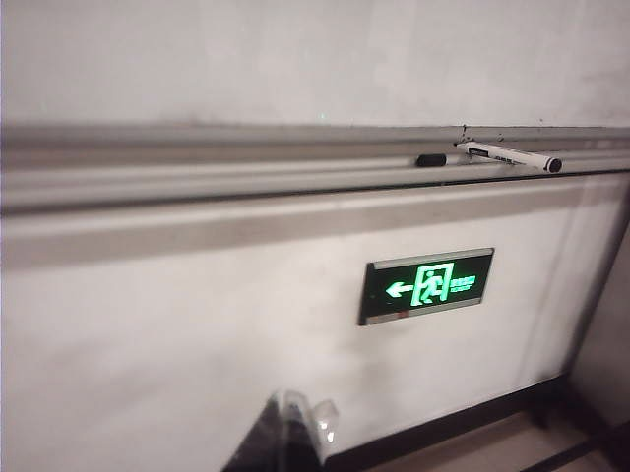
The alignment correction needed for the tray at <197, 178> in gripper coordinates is 0.107 meters left and 0.069 meters down.
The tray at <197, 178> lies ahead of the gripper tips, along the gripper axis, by 0.310 meters.
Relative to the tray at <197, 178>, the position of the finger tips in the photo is lower.
